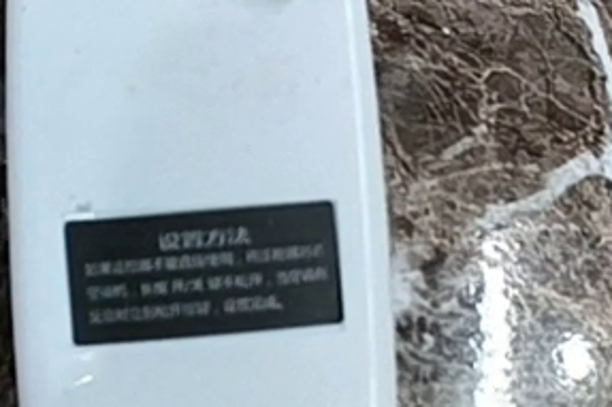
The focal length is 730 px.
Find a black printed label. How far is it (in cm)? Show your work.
Position in the image: (244, 269)
Edge pixels: (72, 284), (337, 262)
Apparent span = sqrt((337 - 72)**2 + (284 - 262)**2) = 266 px
Physical span ~ 3.6 cm
Distance from the camera = focal length * physical span / apparent span = 730 * 3.6 / 266 = 9.9 cm
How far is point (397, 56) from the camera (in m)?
0.155
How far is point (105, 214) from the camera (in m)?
0.098
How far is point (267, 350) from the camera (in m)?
0.095
